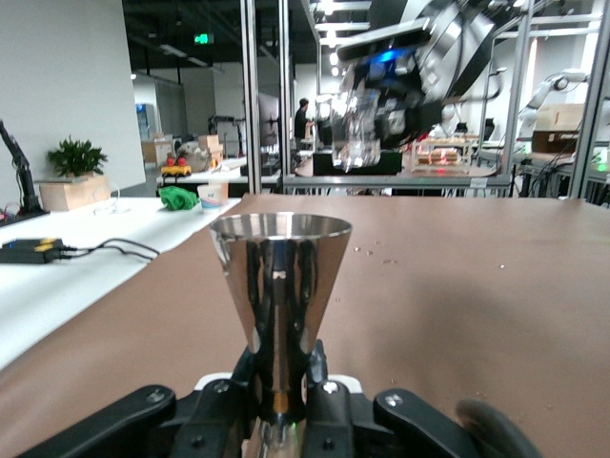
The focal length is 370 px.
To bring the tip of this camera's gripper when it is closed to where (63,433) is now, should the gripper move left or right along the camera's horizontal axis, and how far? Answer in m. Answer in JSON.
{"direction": "left", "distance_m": 0.053}

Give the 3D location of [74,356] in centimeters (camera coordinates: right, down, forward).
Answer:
(-27.4, 14.5, 43.0)

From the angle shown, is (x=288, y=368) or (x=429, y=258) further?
(x=429, y=258)

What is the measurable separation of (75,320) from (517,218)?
1084 mm

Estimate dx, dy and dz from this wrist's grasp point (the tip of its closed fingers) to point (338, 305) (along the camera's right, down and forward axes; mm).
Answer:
(56, 46, 387)

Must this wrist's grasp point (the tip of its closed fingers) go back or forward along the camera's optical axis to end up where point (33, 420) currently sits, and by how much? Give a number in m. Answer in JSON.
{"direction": "forward", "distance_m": 0.171}

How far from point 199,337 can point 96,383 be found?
0.400 ft

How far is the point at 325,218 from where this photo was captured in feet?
0.446

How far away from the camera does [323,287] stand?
111 millimetres

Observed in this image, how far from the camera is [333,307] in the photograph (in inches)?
21.46

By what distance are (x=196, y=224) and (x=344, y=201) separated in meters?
0.518

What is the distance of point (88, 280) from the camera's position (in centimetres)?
67.2

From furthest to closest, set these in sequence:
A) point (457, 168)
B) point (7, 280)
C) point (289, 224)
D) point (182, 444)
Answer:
point (457, 168) > point (7, 280) > point (289, 224) > point (182, 444)

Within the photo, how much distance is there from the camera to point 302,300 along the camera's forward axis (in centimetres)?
10.9

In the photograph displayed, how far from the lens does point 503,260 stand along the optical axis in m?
0.722

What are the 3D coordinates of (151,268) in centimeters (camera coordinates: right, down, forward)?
(-30.0, 6.8, 70.4)

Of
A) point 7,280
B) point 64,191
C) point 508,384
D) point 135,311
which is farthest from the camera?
point 64,191

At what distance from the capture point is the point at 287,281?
10.5 centimetres

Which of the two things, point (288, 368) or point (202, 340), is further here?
point (202, 340)

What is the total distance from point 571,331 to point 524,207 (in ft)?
2.736

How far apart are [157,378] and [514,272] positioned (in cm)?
60.7

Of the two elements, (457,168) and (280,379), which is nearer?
(280,379)

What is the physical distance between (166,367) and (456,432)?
0.382 metres

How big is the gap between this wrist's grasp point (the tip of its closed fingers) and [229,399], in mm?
55

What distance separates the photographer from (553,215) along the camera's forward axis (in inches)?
42.62

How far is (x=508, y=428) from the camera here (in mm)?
214

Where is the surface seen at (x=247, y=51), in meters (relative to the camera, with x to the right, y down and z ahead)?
(-0.213, -0.639, 1.293)
